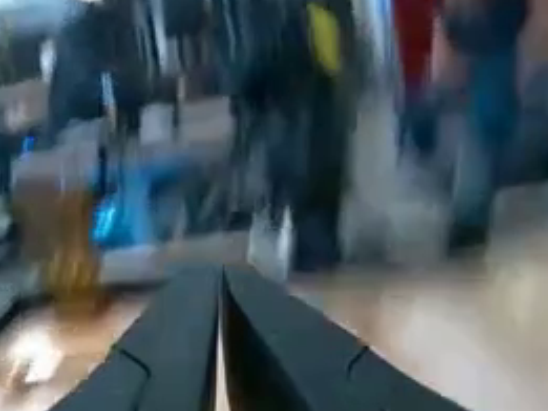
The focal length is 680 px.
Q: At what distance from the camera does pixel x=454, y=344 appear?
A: Pixel x=454, y=344 has a depth from the camera of 63.9 cm.
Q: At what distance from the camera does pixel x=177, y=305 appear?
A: Pixel x=177, y=305 has a depth from the camera of 8.6 cm.
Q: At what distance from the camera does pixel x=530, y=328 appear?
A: Pixel x=530, y=328 has a depth from the camera of 66.0 cm.
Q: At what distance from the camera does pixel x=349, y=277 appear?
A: Pixel x=349, y=277 has a depth from the camera of 84.0 cm.
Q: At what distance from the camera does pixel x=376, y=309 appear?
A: Pixel x=376, y=309 has a depth from the camera of 74.2 cm.
